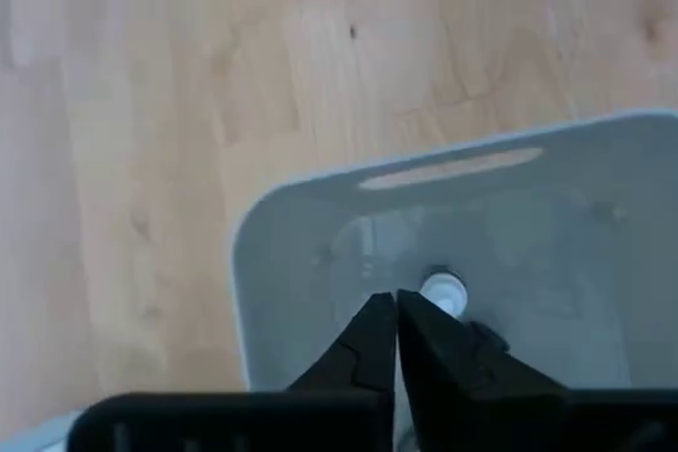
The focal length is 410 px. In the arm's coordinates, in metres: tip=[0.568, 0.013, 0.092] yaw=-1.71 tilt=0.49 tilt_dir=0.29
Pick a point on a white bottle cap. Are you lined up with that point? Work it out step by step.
White bottle cap: at (442, 293)
Going straight down, the gripper lands at: (412, 289)
Gap right in the picture ≈ 0.013 m
Gap up in the picture ≈ 0.000 m
Picture right, in the arm's axes = (cos(yaw), sin(yaw)) = (cos(-1.71), sin(-1.71)) = (-0.139, -0.990)
Picture up, in the arm's axes = (-sin(yaw), cos(yaw)) = (0.990, -0.139)
Move = gap right * picture right + gap up * picture up = 0.013 * (-0.139, -0.990) + 0.000 * (0.990, -0.139) = (-0.002, -0.013) m
Goal = tip + move = (0.568, 0.013) + (-0.002, -0.013) = (0.566, 0.000) m
Length of the move = sqrt((-0.002)^2 + (-0.013)^2) = 0.013 m
Lined up (within 0.02 m)? 0.013 < 0.02, so yes
